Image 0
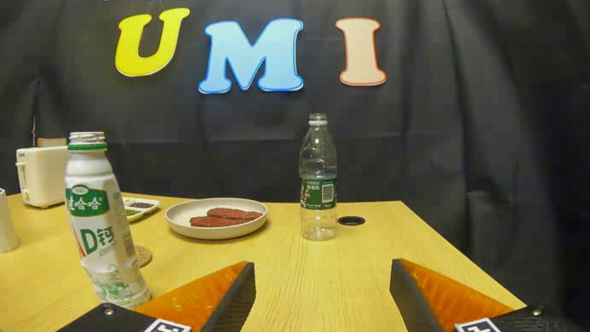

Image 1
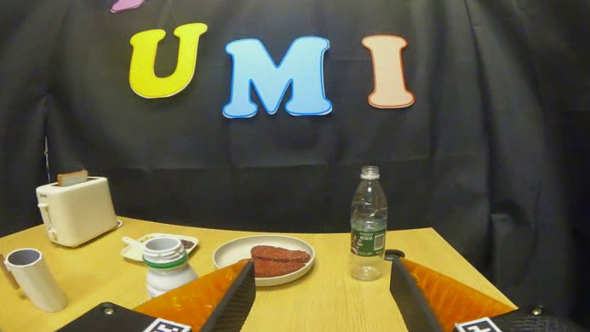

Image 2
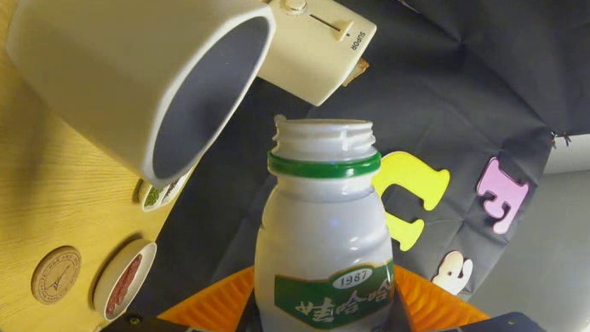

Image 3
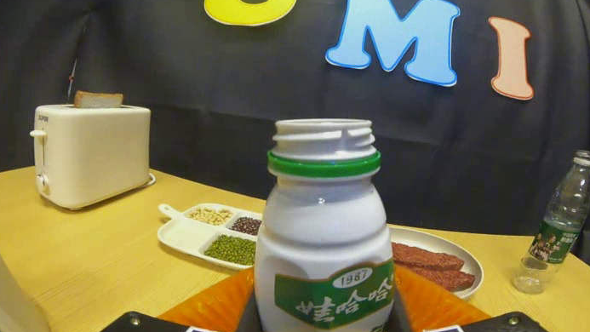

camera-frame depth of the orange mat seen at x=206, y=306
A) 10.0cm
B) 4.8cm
A
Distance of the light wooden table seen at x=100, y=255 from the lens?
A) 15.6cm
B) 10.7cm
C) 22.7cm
C
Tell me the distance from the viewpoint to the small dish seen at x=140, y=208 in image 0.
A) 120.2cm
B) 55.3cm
B
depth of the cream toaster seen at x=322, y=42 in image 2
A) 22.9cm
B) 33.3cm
B
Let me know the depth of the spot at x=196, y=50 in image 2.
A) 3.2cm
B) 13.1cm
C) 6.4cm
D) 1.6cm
C
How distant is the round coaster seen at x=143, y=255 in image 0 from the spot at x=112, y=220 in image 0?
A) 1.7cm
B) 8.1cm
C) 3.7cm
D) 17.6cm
D
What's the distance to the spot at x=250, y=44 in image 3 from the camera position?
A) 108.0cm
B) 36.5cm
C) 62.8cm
C
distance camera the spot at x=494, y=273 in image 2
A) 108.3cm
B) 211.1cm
A
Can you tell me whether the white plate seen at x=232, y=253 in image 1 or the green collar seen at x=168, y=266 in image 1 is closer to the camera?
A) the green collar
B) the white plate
A
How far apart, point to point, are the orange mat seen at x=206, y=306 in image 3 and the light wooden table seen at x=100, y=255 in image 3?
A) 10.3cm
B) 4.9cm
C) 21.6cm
C
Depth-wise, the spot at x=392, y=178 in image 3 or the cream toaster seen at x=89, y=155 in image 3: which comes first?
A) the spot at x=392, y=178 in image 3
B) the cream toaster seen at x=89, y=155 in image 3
B
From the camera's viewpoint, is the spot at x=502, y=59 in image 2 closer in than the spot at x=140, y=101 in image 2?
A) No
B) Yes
A
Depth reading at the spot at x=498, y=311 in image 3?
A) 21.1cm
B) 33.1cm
A
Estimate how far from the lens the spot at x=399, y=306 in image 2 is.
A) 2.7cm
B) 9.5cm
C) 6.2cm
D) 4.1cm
B
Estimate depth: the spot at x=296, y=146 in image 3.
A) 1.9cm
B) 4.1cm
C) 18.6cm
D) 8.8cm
D
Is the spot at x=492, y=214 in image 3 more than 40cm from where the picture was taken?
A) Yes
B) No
A
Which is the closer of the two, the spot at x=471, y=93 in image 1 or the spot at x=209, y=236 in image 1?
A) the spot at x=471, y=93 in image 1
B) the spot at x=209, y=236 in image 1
B
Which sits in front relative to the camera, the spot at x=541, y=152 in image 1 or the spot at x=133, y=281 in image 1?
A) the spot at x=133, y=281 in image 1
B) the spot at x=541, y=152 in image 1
A
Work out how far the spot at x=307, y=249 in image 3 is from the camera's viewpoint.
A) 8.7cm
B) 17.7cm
A
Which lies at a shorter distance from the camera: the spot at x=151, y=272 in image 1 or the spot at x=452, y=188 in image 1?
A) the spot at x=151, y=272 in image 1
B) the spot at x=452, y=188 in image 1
A
